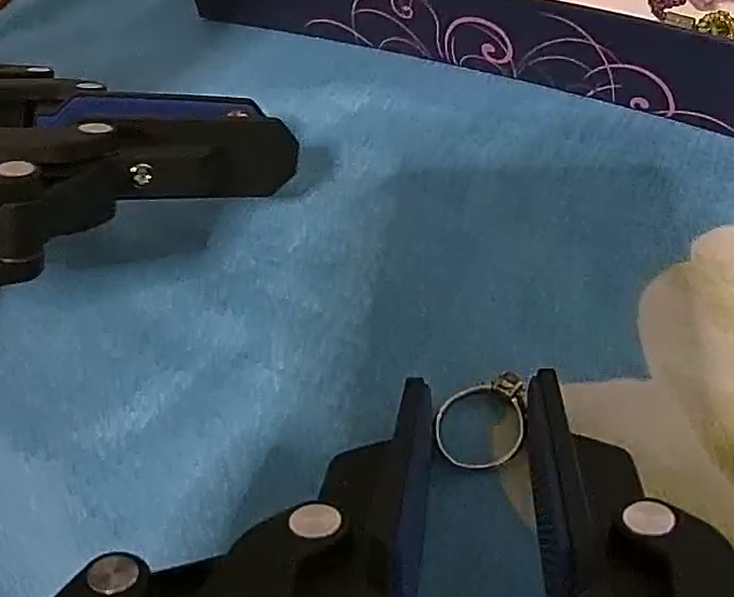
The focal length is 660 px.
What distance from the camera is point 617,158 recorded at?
16.1 centimetres

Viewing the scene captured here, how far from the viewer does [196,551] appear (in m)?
0.128

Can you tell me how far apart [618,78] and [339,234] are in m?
0.088

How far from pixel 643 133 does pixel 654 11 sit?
2.58 inches

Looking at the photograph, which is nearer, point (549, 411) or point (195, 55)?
point (549, 411)

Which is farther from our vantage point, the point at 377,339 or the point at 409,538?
the point at 377,339

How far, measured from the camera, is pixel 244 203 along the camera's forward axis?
0.184 meters

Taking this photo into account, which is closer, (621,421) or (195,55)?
(621,421)

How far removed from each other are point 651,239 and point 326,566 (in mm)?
109

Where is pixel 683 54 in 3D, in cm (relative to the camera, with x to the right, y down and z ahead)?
(8.0, -6.2, 14.6)

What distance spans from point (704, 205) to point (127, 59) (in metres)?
0.229

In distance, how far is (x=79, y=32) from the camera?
285mm

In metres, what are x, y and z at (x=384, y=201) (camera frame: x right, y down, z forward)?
(0.005, -0.025, 0.172)

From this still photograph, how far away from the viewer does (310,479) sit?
0.132 meters

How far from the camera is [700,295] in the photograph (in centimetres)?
13.3

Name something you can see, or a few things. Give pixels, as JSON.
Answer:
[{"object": "thin metal ring", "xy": [476, 432]}]

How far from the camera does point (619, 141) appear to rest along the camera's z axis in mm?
165

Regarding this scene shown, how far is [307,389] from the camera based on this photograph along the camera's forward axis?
0.145m
